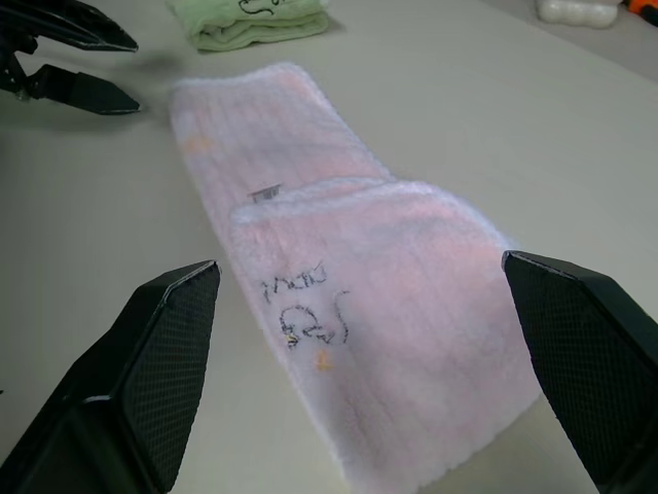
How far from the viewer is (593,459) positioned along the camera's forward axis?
69 millimetres

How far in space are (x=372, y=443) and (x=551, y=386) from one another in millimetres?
116

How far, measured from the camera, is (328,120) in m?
0.335

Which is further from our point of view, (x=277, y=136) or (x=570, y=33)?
(x=570, y=33)

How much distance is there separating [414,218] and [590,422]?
188 mm

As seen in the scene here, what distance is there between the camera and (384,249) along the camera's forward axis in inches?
9.45

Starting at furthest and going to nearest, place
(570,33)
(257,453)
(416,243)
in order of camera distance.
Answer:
1. (570,33)
2. (416,243)
3. (257,453)

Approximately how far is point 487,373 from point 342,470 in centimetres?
8.4

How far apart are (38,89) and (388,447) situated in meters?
0.324

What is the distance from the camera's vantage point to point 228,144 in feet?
1.022

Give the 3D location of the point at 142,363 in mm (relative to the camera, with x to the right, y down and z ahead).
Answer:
(-28, 18, 62)

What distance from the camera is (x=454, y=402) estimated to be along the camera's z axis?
0.189m

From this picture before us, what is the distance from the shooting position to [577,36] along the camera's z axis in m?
0.465

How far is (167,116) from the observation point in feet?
1.100

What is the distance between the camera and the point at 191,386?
0.079 metres

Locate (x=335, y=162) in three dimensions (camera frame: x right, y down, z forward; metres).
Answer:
(0.009, -0.063, 0.301)

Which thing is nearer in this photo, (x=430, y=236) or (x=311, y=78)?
(x=430, y=236)

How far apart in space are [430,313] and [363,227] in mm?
65

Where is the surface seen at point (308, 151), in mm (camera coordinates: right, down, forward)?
(-11, -72, 308)

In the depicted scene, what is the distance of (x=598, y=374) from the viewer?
0.068 metres

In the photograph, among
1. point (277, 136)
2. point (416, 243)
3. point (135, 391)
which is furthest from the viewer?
point (277, 136)

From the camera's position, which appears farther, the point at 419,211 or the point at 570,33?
the point at 570,33

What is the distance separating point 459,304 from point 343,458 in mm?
101
